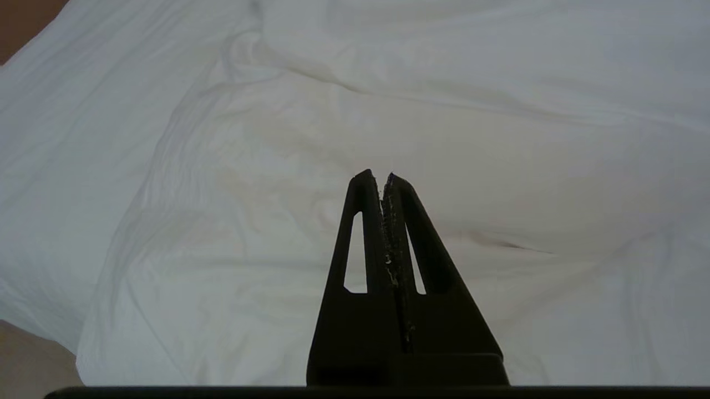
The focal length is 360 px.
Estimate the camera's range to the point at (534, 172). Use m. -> 0.289
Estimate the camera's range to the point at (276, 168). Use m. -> 0.375
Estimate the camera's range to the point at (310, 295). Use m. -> 0.329
